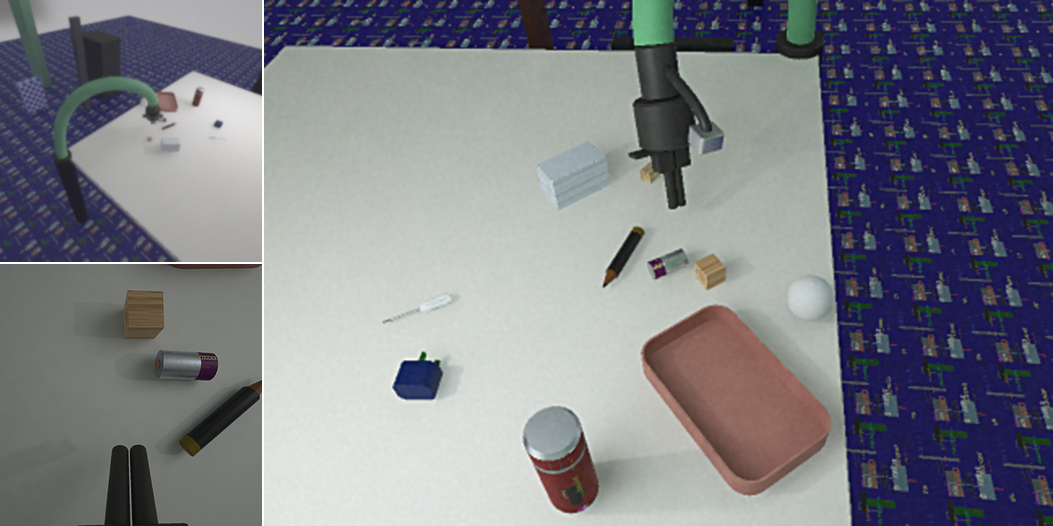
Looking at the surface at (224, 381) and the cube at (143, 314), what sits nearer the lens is the cube at (143, 314).
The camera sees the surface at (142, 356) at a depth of 6.5 inches.
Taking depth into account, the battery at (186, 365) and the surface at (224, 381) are 2.4 inches apart.
